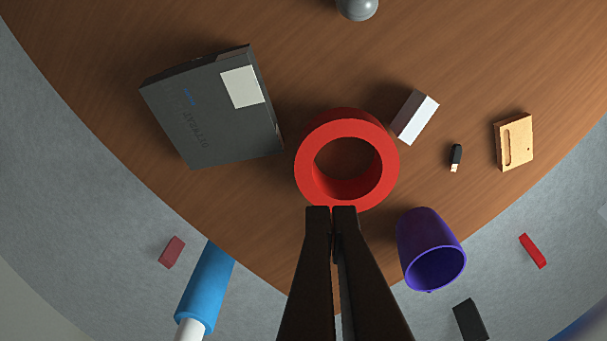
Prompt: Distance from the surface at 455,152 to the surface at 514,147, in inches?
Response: approx. 3.7 inches

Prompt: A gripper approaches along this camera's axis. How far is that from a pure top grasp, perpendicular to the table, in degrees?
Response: approx. 27 deg

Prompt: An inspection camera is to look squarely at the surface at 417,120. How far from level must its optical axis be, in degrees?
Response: approx. 89 deg

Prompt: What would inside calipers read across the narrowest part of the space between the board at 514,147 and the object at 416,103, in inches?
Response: approx. 4.2 inches

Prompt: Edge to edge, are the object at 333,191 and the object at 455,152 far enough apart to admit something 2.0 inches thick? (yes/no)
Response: yes

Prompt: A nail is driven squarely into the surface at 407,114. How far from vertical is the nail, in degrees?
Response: approx. 89 deg

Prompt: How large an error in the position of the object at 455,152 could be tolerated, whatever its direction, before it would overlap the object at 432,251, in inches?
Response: approx. 2.4 inches

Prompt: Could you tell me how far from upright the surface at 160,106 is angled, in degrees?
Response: approx. 69 deg

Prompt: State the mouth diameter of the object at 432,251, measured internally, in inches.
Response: approx. 3.0 inches

